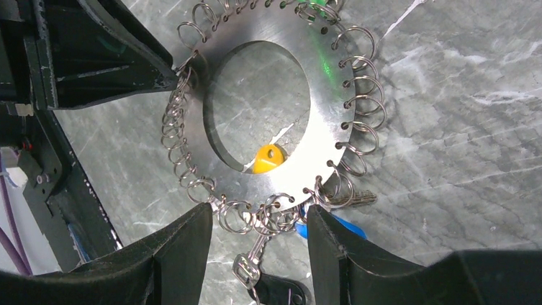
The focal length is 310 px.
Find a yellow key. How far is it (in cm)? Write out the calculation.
Pixel: (271, 156)
Edges: (254, 165), (282, 151)
Apparent size = √((282 − 254)² + (165 − 151)²) = 31 px
Physical size ≈ 2.2 cm
Distance from the camera = focal length × physical size / apparent size = 310 × 2.2 / 31 = 22.0 cm
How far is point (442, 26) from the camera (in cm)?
15.5
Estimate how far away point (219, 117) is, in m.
0.231
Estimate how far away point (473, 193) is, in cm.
15.6
